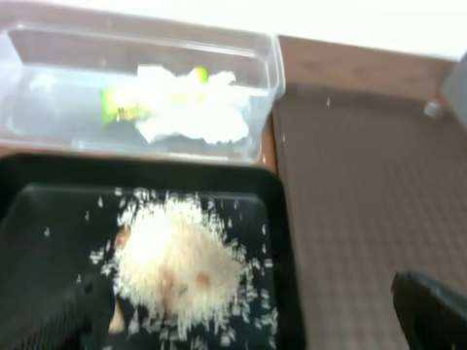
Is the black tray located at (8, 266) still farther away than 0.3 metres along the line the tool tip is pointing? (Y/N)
N
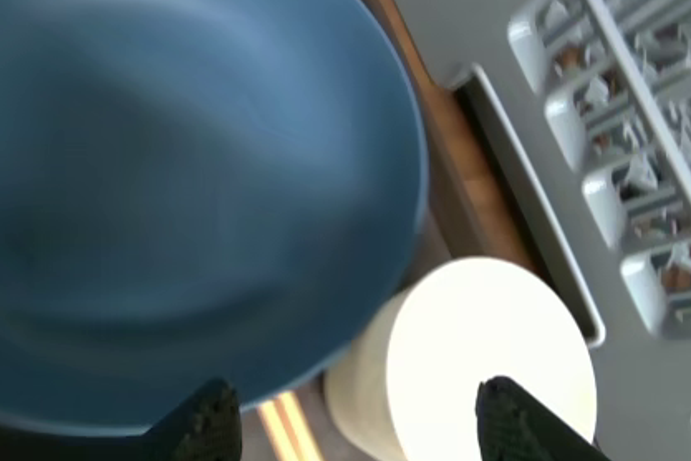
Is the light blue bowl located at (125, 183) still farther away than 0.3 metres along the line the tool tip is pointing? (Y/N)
N
